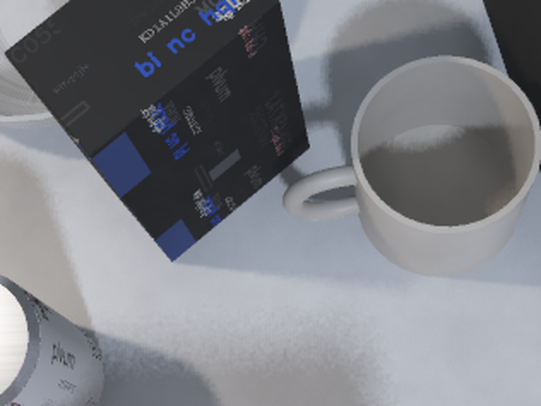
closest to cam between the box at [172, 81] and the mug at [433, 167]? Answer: box
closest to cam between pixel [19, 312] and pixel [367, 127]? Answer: pixel [19, 312]
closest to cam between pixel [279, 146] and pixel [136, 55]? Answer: pixel [136, 55]
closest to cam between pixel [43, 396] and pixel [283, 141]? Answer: pixel [43, 396]
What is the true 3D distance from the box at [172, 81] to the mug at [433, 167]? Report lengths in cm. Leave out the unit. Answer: 20.5
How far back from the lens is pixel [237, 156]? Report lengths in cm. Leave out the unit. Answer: 54.7
